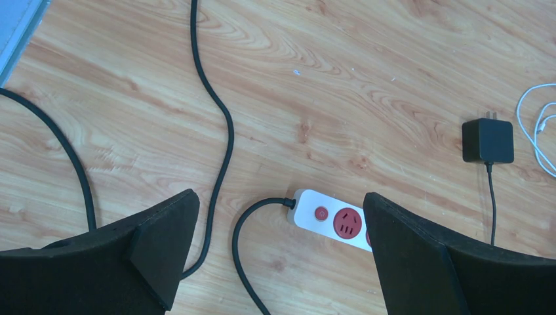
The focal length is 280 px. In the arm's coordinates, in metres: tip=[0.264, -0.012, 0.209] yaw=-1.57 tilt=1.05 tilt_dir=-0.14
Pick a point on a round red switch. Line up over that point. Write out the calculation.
Round red switch: pixel (321, 212)
Spot straight below the gripper: (243, 200)
Error right in the image ~ 0.089 m
Error up in the image ~ -0.012 m
Image right, in the arm's axes = (cos(yaw), sin(yaw)) = (cos(-1.57), sin(-1.57)) = (0.001, -1.000)
Image up, in the arm's axes = (-sin(yaw), cos(yaw)) = (1.000, 0.001)
Move = error right * image right + error up * image up = 0.089 * (0.001, -1.000) + (-0.012) * (1.000, 0.001) = (-0.012, -0.089) m
New position = tip + move = (0.264, -0.012) + (-0.012, -0.089) = (0.252, -0.101) m
Distance to move = sqrt((-0.012)**2 + (-0.089)**2) = 0.090 m
Lined up already (within 0.02 m)? 0.090 >= 0.02, so no
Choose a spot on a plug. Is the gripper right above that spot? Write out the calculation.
Plug: pixel (487, 132)
Spot straight below the gripper: (243, 200)
Error right in the image ~ 0.341 m
Error up in the image ~ 0.102 m
Image right, in the arm's axes = (cos(yaw), sin(yaw)) = (cos(-1.57), sin(-1.57)) = (0.001, -1.000)
Image up, in the arm's axes = (-sin(yaw), cos(yaw)) = (1.000, 0.001)
Move = error right * image right + error up * image up = 0.341 * (0.001, -1.000) + 0.102 * (1.000, 0.001) = (0.102, -0.341) m
New position = tip + move = (0.264, -0.012) + (0.102, -0.341) = (0.366, -0.353) m
Distance to move = sqrt(0.102**2 + (-0.341)**2) = 0.356 m
Lined up (within 0.02 m)? 0.356 >= 0.02, so no
